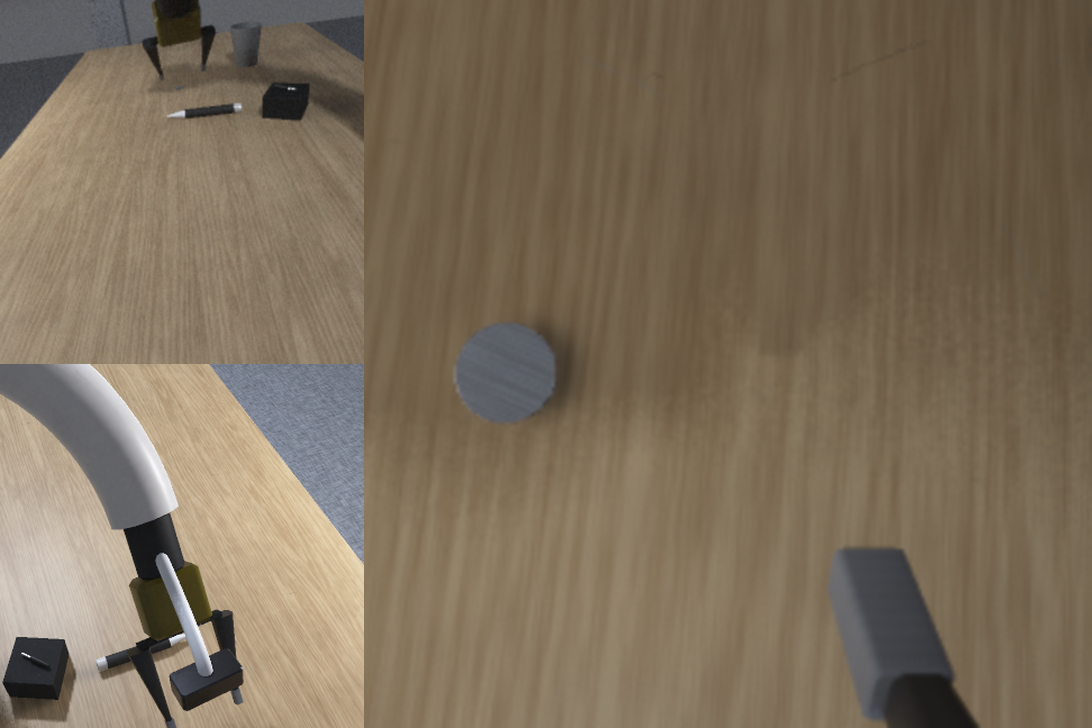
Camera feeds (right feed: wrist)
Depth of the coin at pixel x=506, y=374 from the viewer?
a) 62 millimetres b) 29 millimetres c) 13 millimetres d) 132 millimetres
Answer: d
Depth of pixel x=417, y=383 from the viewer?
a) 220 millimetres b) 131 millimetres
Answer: b
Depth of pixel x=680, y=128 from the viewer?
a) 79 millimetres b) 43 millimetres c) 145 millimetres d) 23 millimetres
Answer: c
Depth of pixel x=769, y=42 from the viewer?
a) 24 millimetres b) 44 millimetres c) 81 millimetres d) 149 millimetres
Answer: d
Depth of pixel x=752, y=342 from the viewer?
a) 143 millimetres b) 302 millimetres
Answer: a
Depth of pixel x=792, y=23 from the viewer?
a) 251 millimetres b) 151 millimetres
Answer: b
